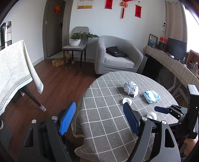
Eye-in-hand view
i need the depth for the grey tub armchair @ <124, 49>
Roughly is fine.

about 1272 mm

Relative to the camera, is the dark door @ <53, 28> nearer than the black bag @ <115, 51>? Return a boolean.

false

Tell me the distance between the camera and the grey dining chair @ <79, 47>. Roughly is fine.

about 1157 mm

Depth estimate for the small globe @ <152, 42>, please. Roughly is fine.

about 1187 mm

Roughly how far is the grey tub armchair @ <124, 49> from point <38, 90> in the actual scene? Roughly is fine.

about 1417 mm

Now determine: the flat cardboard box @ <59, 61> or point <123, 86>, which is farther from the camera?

the flat cardboard box @ <59, 61>

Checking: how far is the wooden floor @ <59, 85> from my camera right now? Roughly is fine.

about 1020 mm

